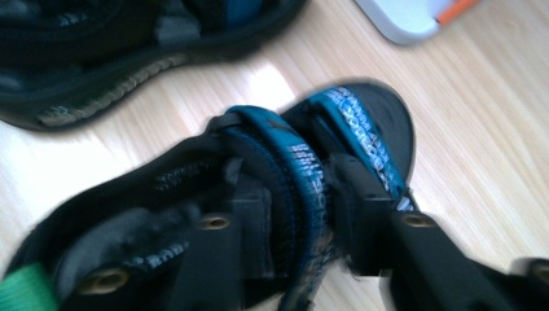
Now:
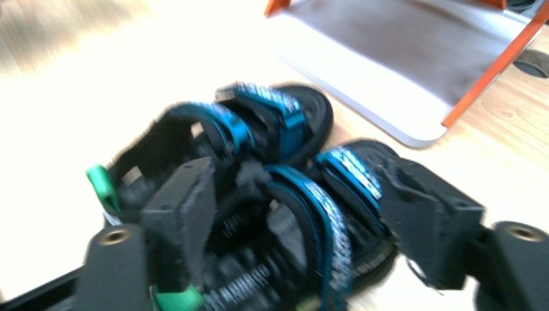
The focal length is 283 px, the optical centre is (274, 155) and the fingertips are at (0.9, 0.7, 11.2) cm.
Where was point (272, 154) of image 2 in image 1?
[214, 14]
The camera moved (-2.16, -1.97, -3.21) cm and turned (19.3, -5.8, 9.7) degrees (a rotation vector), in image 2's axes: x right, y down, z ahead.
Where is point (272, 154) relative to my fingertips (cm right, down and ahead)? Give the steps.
Match in image 1: (214, 14)
Lens distortion: small
Without the rotation = (214, 14) rotated by (-19.3, 5.8, -9.7) degrees = (235, 129)
Parallax in x = 235 - 272 = -37 px
Pixels from centre = 235 - 274 = -39 px
Depth = (focal length × move right - pixels from centre × move ahead) / parallax = (283 × (-2.16) - (-39) × (-3.21)) / (-37) = (-611.28 - 125.19) / (-37) = -736.47 / (-37) = 19.9 cm
Right of the camera = (x - centre x) × depth / focal length = (272 - 274) × 19.9 / 283 = -0.1 cm
Down from the camera = (y - centre y) × depth / focal length = (154 - 155) × 19.9 / 283 = -0.1 cm
Offset = (right, down, depth) - fingertips = (-0.1, -0.1, 19.9) - (0.9, 0.7, 11.2) = (-1.0, -0.8, 8.7) cm
If I closed now, would that point be between the fingertips? no
